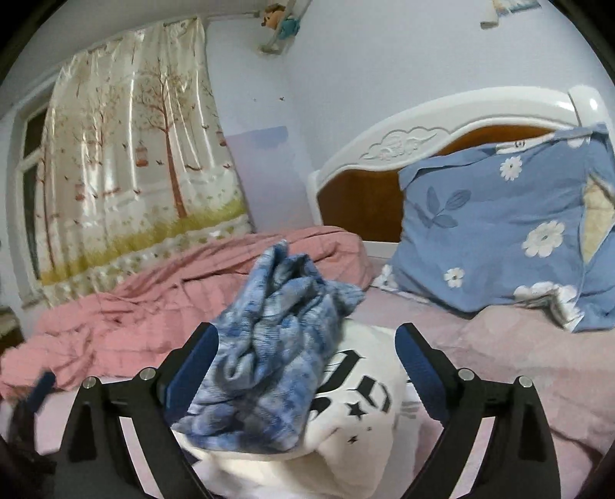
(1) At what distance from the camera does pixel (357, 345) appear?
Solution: ~21.3 centimeters.
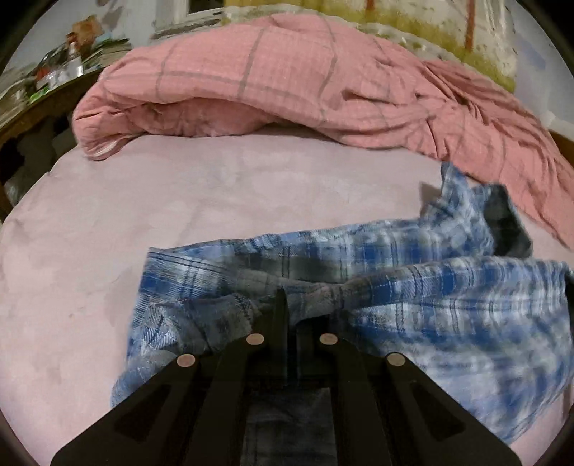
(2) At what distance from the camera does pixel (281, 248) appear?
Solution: ~15.9 centimeters.
